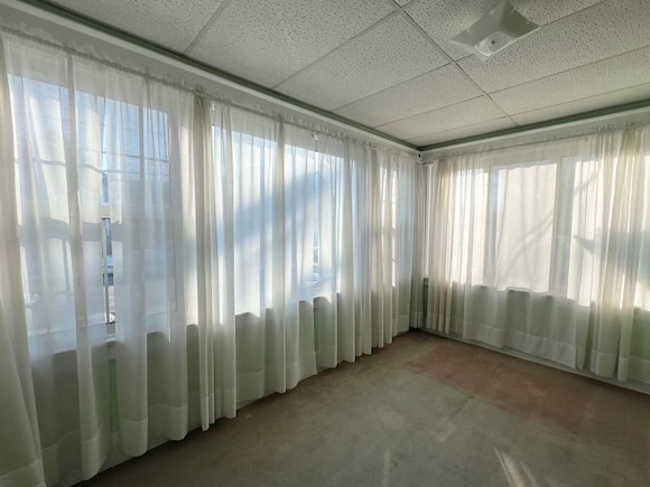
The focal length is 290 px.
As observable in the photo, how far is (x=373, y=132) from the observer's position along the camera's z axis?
316 cm

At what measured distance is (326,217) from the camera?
2.70 meters

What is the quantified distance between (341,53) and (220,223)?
135 centimetres

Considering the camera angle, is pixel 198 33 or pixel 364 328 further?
pixel 364 328

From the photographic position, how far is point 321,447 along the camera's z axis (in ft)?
6.01

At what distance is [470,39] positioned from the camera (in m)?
1.44

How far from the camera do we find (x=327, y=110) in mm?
2676

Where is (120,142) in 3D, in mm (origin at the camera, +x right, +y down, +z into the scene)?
(-1147, -565, 1675)

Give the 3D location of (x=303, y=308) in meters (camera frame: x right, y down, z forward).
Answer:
(-0.19, 0.60, 2.61)

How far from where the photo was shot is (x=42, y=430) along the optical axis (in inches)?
59.5

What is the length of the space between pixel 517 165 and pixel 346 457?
124 inches

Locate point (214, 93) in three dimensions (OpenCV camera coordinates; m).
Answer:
(-0.76, -1.03, 2.03)

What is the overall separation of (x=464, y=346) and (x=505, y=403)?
3.74 ft

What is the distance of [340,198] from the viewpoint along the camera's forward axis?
2.80 meters

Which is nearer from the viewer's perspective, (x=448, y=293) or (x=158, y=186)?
(x=158, y=186)

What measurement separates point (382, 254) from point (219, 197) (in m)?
1.88

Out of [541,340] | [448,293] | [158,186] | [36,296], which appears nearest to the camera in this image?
[36,296]

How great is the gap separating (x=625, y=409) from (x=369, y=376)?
204cm

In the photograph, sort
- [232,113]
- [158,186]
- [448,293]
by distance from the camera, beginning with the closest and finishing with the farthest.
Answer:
[158,186]
[232,113]
[448,293]

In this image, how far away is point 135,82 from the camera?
1.71 metres

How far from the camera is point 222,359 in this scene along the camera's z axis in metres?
2.06

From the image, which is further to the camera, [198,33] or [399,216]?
[399,216]

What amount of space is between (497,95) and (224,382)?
3030 mm
